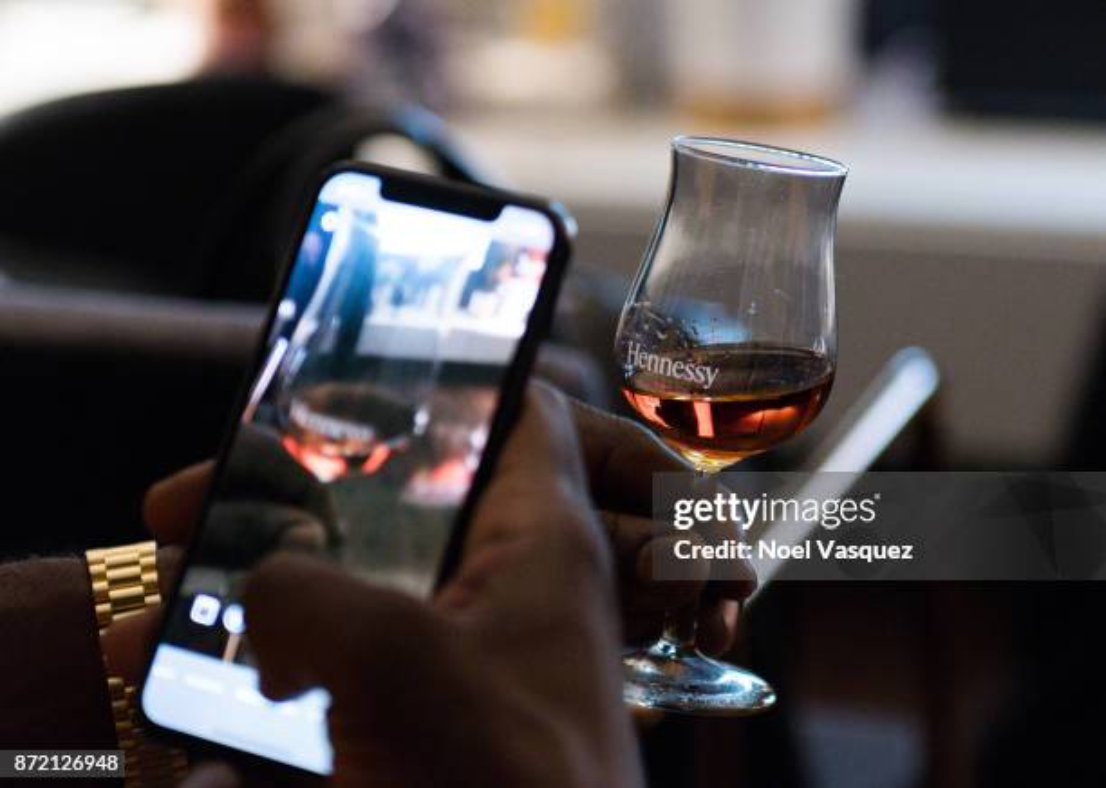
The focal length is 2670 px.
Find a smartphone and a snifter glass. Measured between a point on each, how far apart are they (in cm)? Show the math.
Smartphone: pixel (358, 431), depth ≈ 59.7 cm
Snifter glass: pixel (729, 355), depth ≈ 65.4 cm
Offset in the image plane ≈ 8.8 cm
Depth offset = 65.4 - 59.7 = 5.7 cm
Distance = sqrt(offset in the image plane^2 + depth offset^2) = sqrt(8.8^2 + 5.7^2) = 10.5 cm
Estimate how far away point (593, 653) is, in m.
0.526
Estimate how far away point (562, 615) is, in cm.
52.5
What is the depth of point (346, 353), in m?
0.613
